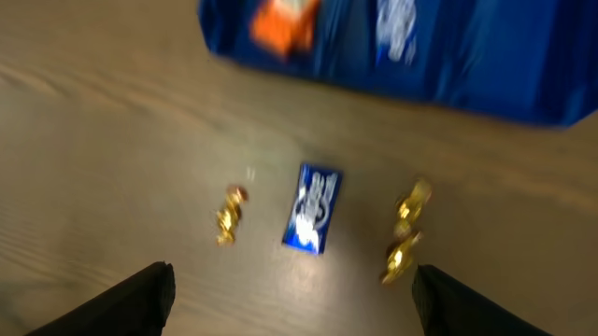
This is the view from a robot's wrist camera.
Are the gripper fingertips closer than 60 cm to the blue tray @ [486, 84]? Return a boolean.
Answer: True
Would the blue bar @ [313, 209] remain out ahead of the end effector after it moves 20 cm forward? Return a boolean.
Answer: False
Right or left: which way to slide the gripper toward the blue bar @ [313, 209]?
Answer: Right.
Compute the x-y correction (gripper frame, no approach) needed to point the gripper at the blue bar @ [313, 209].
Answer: Right 1.1 cm, then down 8.0 cm.
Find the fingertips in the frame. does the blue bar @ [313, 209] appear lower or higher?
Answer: Higher.
